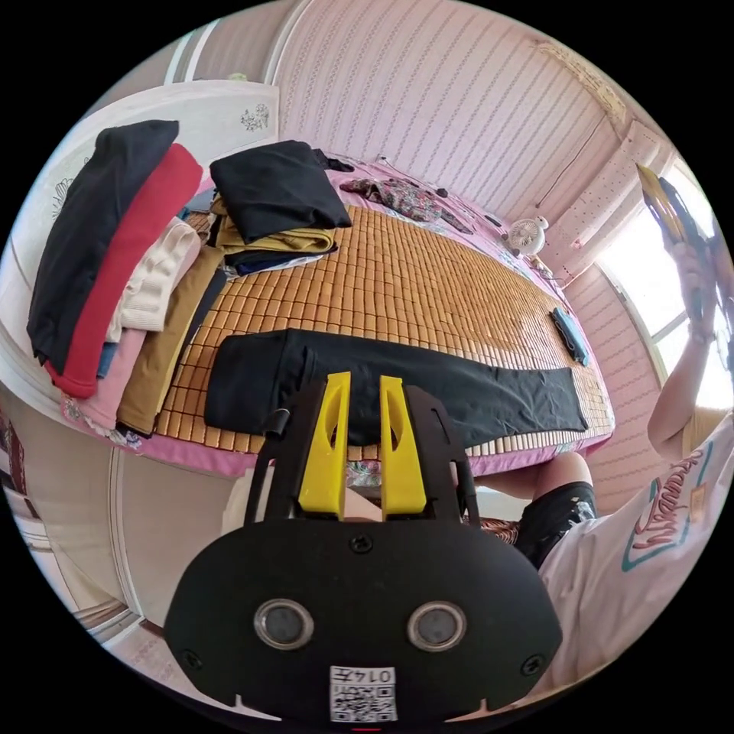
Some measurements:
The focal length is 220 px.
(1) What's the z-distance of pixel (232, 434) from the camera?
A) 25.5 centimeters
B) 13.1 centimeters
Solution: A
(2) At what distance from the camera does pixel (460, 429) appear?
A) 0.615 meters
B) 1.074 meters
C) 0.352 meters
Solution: C
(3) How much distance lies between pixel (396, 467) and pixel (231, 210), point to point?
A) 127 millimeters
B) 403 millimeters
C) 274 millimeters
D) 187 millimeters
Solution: B
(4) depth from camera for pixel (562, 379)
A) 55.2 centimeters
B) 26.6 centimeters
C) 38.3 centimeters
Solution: A
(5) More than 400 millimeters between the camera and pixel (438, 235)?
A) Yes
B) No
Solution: A
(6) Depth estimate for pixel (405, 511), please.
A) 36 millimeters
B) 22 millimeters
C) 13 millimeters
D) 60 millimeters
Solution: D
